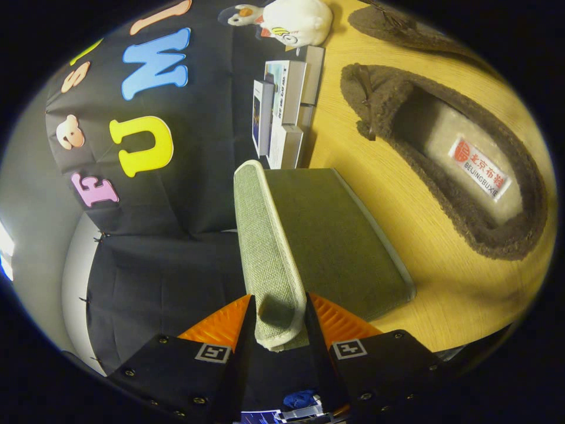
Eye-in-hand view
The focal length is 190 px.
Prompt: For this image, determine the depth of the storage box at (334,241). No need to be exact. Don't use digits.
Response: Eight inches

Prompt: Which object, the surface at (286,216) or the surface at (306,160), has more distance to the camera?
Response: The surface at (306,160)

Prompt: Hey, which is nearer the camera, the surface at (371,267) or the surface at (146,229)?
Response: The surface at (371,267)

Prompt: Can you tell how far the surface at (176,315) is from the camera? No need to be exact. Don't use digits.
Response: Twenty-seven inches

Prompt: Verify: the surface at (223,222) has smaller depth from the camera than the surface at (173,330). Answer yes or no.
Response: No

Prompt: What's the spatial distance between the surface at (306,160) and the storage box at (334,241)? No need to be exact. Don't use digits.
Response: Twelve inches

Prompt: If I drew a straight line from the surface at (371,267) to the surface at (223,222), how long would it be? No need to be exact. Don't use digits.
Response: Forty-one inches

